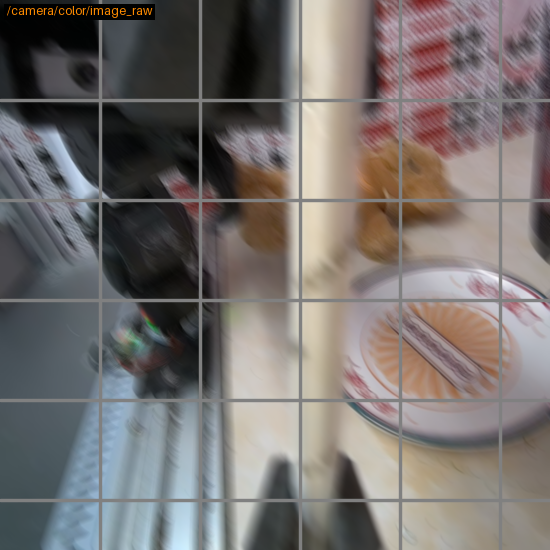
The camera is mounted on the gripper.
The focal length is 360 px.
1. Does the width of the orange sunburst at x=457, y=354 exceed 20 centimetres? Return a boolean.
False
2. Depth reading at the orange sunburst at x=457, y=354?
About 30.5 centimetres.
